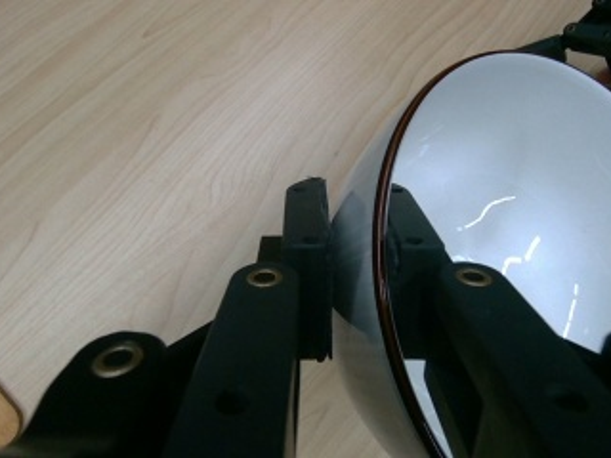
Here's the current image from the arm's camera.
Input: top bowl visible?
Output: yes
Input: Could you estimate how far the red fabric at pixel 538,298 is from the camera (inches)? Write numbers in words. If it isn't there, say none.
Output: none
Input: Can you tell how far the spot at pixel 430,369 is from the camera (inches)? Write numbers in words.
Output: three inches
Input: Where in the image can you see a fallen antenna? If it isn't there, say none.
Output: none
